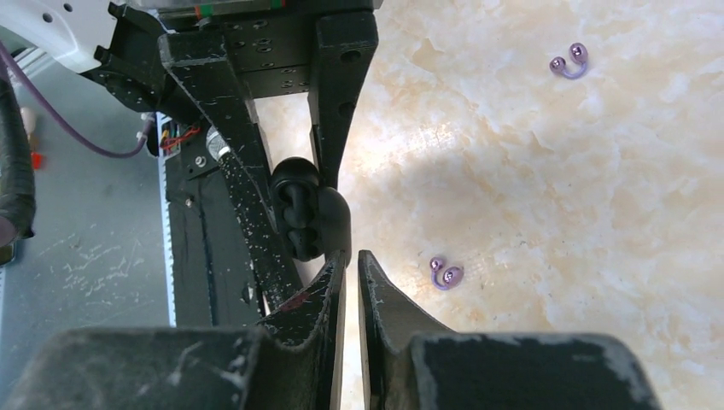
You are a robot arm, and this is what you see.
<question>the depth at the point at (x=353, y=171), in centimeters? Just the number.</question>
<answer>38.8</answer>
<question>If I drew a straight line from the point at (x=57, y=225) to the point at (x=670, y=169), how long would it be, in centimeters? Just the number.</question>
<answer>75.8</answer>
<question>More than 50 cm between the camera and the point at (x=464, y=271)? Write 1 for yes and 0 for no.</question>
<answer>0</answer>
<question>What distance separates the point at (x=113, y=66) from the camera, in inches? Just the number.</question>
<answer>13.8</answer>
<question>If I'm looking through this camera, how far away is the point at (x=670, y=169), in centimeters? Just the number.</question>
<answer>28.1</answer>
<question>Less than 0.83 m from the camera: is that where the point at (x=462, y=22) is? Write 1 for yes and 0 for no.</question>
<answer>1</answer>
